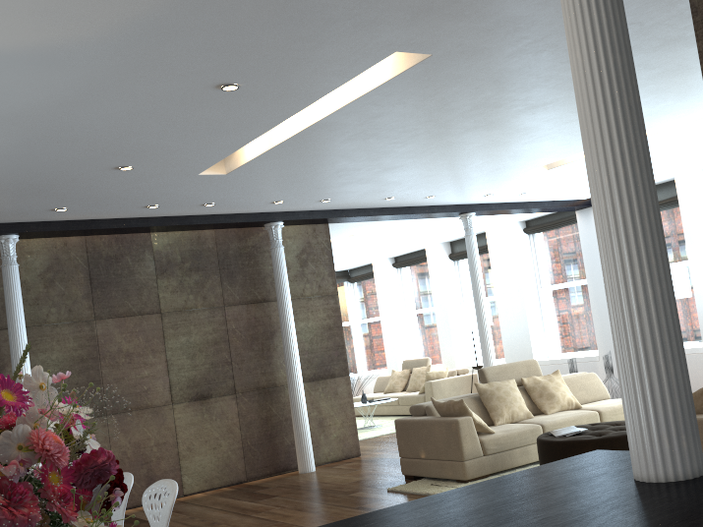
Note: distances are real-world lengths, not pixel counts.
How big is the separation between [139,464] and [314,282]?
298 cm

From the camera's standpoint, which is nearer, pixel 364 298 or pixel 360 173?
pixel 360 173

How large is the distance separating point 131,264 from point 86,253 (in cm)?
49

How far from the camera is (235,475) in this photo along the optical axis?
976 cm

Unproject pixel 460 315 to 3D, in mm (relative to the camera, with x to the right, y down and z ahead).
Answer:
(1736, 822, 13820)

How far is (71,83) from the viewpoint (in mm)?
4798

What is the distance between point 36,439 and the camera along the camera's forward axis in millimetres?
1333

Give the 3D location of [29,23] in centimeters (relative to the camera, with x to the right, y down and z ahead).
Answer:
(-144, -107, 394)

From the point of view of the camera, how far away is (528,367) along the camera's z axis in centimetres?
918

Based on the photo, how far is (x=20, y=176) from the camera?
22.1 ft

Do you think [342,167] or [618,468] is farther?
[342,167]

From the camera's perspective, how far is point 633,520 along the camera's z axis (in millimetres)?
1789

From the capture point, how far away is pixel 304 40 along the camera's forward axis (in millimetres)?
4635

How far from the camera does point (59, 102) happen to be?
16.7ft

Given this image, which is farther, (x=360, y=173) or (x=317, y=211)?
(x=317, y=211)

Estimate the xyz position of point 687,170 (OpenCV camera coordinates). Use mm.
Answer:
(4473, -1236, 11523)

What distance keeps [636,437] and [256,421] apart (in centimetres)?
813

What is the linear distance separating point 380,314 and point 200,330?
27.5ft

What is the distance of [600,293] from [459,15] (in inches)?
358

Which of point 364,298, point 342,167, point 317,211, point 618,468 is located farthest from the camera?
point 364,298

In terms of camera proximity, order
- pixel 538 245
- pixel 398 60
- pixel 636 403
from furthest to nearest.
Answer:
pixel 538 245, pixel 398 60, pixel 636 403

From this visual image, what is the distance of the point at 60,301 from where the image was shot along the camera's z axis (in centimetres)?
905

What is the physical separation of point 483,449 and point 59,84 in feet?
16.0
